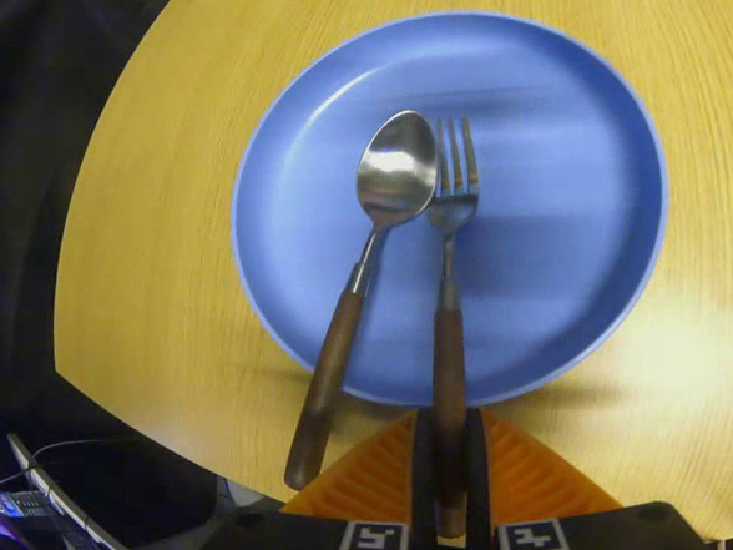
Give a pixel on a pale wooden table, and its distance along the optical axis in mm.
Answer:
(718,374), 131 mm

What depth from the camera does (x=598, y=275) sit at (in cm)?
15.2

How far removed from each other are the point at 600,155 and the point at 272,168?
0.564 feet

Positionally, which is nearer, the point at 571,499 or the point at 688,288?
the point at 571,499

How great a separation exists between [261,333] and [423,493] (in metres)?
0.169

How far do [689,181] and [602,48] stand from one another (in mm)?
103

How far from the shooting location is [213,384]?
253 millimetres

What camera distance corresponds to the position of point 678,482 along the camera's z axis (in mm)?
133

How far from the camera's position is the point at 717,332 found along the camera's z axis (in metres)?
0.134

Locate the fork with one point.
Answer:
[450,287]

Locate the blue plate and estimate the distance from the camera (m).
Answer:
[569,225], 0.162 m

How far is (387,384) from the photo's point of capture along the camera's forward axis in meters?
0.182

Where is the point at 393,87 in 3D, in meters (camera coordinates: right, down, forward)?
(0.010, -0.117, 0.203)

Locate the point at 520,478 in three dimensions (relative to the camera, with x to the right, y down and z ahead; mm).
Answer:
(38, 64, 91)

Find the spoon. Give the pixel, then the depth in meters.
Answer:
(382, 225), 0.195 meters

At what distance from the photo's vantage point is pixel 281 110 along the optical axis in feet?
0.688

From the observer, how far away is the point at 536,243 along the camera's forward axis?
0.168m

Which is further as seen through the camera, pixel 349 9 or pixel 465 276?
pixel 349 9

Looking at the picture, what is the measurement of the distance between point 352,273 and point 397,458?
10.5 cm

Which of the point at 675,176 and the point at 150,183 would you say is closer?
the point at 675,176

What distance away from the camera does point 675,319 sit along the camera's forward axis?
0.144 m
